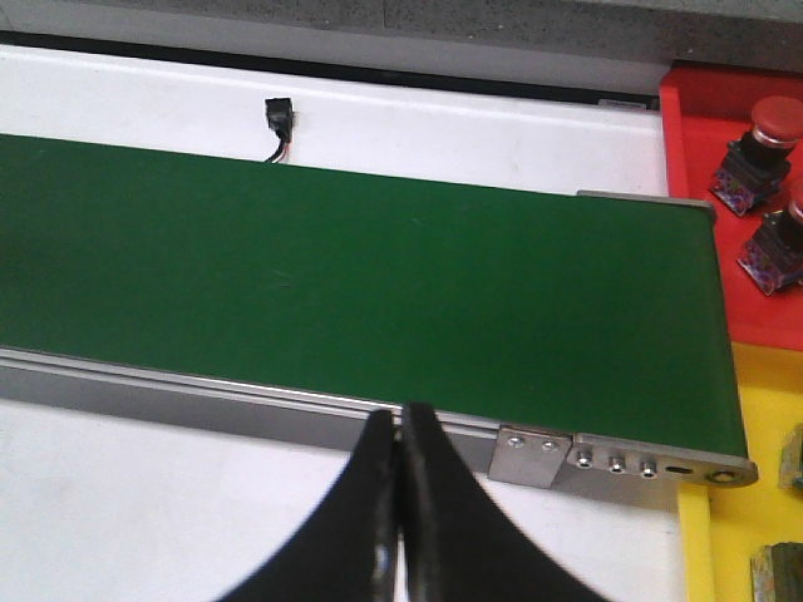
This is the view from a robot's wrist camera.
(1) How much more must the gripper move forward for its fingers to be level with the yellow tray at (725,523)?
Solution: 162 mm
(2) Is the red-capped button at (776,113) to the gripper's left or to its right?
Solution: right
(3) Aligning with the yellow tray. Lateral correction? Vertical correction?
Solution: right by 165 mm; down by 157 mm
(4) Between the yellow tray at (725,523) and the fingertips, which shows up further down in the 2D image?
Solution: the yellow tray at (725,523)
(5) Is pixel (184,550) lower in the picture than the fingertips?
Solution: yes
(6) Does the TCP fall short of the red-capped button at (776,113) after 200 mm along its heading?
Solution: yes
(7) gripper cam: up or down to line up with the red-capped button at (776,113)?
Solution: up
